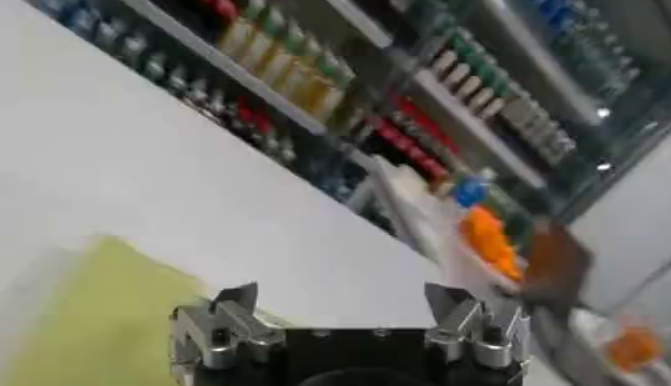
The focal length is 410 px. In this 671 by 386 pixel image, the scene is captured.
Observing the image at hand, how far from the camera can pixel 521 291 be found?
1.142 meters

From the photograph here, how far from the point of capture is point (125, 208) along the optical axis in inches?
13.20

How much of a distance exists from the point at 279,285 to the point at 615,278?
3.620 metres

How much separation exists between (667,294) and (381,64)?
137.29 inches

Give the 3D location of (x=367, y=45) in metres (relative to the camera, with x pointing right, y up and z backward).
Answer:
(0.112, 0.531, -1.480)

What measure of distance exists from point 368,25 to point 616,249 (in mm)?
2814

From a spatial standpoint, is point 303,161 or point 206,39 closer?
point 206,39

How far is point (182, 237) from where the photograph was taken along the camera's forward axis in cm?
35.8

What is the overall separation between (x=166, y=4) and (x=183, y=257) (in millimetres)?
1048

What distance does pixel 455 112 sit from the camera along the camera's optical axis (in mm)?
1546

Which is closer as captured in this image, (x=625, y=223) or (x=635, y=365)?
(x=635, y=365)

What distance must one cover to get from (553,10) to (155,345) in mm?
1697

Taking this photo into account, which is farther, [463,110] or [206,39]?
[463,110]

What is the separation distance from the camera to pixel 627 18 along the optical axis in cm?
168.6

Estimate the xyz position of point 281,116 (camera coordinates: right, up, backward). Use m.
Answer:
(-0.210, 0.294, -1.572)

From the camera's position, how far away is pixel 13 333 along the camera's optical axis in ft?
0.670

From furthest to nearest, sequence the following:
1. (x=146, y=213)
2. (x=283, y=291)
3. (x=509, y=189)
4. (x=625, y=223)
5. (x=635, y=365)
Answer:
(x=625, y=223)
(x=509, y=189)
(x=635, y=365)
(x=283, y=291)
(x=146, y=213)

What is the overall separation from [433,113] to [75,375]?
5.730 feet

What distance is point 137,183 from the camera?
373 millimetres

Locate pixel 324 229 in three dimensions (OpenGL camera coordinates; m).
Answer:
(-0.016, -0.052, -0.590)

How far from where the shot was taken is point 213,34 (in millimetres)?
1231

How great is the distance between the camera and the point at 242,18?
3.957 ft

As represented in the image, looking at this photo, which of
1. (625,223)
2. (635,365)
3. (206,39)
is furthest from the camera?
(625,223)
